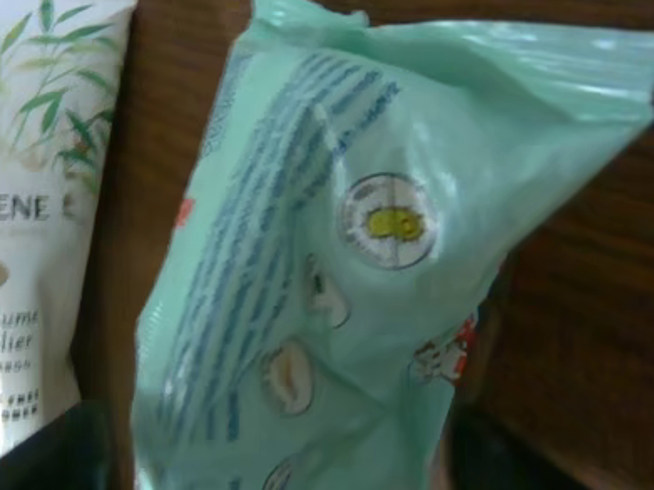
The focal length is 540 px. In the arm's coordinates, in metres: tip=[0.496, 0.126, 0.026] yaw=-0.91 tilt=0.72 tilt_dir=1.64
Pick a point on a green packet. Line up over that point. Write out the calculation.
Green packet: at (407, 139)
Going straight down, the gripper lands at: (273, 429)
Offset right in the picture ≈ 0.027 m
Offset up in the picture ≈ 0.048 m
Picture right, in the arm's axes = (cos(yaw), sin(yaw)) = (cos(-0.91), sin(-0.91)) = (0.614, -0.790)
Picture up, in the arm's axes = (-sin(yaw), cos(yaw)) = (0.790, 0.614)
Move = offset right · picture right + offset up · picture up = 0.027 · (0.614, -0.790) + 0.048 · (0.790, 0.614) = (0.054, 0.008) m
Goal = tip + move = (0.496, 0.126) + (0.054, 0.008) = (0.550, 0.134) m
Length of the move = √(0.054² + 0.008²) = 0.055 m
Already lined up (within 0.02 m)? 0.055 ≥ 0.02, so no
